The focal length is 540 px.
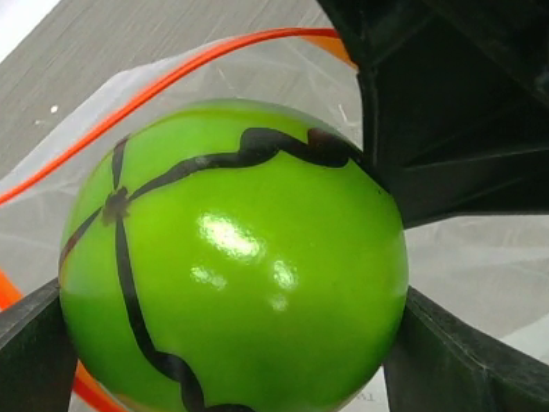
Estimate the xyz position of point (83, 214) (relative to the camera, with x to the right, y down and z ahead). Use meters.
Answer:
(-0.041, 0.002, 0.113)

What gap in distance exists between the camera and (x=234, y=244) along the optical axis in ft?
0.326

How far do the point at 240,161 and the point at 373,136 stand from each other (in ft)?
0.120

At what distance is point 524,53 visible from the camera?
3.33 inches

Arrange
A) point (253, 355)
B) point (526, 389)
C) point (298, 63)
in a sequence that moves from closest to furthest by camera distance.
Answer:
point (526, 389) → point (253, 355) → point (298, 63)

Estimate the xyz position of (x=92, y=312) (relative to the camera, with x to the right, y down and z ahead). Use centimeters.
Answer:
(-3.7, 2.2, 10.7)

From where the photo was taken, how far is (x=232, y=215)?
3.96 inches

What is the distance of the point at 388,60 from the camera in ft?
0.342

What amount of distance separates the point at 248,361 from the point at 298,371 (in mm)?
10

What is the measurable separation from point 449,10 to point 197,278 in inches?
2.35

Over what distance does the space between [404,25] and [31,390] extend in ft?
0.321

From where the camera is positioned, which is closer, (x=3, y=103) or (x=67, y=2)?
(x=3, y=103)

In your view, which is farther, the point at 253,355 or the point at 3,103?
the point at 3,103

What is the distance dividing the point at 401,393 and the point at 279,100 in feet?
1.172

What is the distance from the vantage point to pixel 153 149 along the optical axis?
110 mm

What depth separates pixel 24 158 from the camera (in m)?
0.467

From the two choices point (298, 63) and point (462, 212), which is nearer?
point (462, 212)

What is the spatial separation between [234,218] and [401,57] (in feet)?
0.143

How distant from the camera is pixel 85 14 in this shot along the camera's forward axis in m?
0.562

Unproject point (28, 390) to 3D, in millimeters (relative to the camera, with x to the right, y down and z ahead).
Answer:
(-49, 37, 103)

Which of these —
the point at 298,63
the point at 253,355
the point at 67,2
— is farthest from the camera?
the point at 67,2

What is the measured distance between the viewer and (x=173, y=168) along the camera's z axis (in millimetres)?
105

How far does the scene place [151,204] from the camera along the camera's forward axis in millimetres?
103
